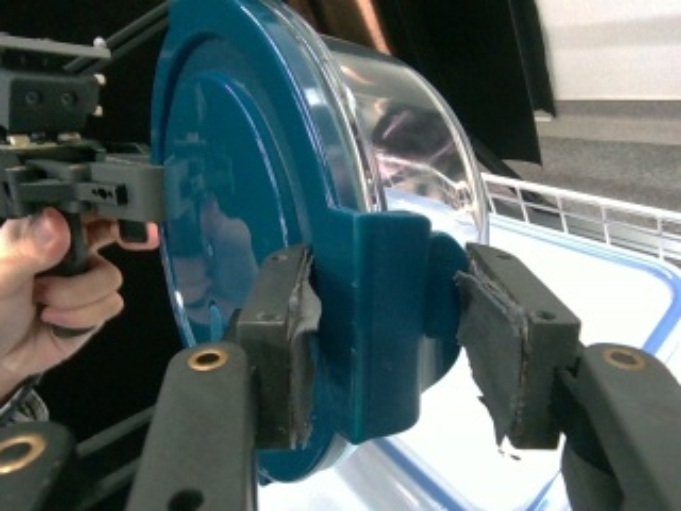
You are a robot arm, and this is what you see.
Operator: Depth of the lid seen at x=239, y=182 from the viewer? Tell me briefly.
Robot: The camera is separated from the lid seen at x=239, y=182 by 6.5 inches.
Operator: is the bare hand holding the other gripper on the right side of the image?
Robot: No, the hand is on the left side of the image.
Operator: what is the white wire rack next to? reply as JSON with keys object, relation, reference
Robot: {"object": "white wire rack", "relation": "next to", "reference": "white surface with a blue border"}
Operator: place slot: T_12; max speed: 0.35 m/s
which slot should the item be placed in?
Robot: The item should go in slot T_12.
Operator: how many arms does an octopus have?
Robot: Eight arms
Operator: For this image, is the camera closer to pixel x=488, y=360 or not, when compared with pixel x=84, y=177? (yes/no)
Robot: Yes
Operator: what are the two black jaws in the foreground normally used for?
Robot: They are normally used for gripping and holding objects.
